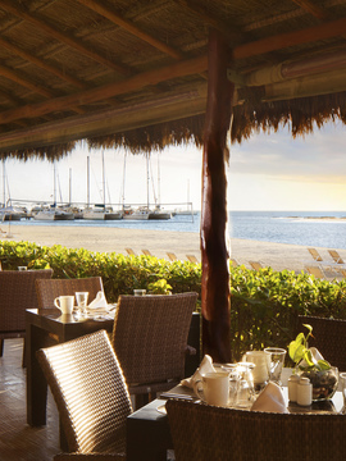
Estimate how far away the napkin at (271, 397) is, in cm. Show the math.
Opposite edges: (250, 409), (287, 409)
Actual size: about 10.6 cm
Size in the image = 287 - 250 = 37 px
Focal length: about 620 px
Distance from the camera = focal length * actual size / size in the image = 620 * 10.6 / 37 = 177.6 cm
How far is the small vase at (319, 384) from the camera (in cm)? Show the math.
Opposite edges: (300, 375), (338, 375)
Actual size: about 11.8 cm
Size in the image = 338 - 300 = 38 px
Distance from the camera = focal length * actual size / size in the image = 620 * 11.8 / 38 = 192.5 cm
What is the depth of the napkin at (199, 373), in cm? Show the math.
Opposite edges: (210, 356), (185, 386)
Actual size: about 13.6 cm
Size in the image = sqrt((210 - 185)^2 + (386 - 356)^2) = 39 px
Distance from the camera = focal length * actual size / size in the image = 620 * 13.6 / 39 = 216.2 cm
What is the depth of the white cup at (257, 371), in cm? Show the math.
Opposite edges: (247, 351), (263, 388)
Actual size: about 14.0 cm
Size in the image = sqrt((263 - 247)^2 + (388 - 351)^2) = 40 px
Distance from the camera = focal length * actual size / size in the image = 620 * 14.0 / 40 = 217.0 cm
